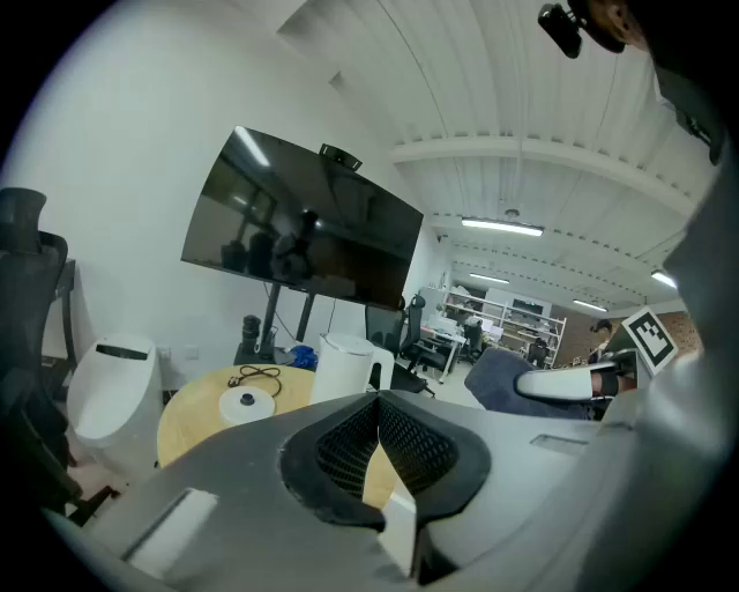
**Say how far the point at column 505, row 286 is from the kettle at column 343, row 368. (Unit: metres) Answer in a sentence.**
The direct distance between the point at column 505, row 286 and the kettle at column 343, row 368 works out to 5.24 m.

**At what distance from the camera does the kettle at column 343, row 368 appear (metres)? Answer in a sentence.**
The kettle at column 343, row 368 lies at roughly 0.38 m from the camera.

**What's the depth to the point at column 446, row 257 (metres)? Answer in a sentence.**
The point at column 446, row 257 appears at a camera distance of 4.05 m.

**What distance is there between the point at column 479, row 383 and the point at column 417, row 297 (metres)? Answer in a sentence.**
The Euclidean distance from the point at column 479, row 383 to the point at column 417, row 297 measures 2.07 m.

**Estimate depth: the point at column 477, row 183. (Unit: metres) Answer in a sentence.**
The point at column 477, row 183 sits 1.94 m from the camera.

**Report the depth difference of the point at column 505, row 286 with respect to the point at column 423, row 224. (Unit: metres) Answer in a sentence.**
The depth of the point at column 505, row 286 exceeds that of the point at column 423, row 224 by 1.07 m.

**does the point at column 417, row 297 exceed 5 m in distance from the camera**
no

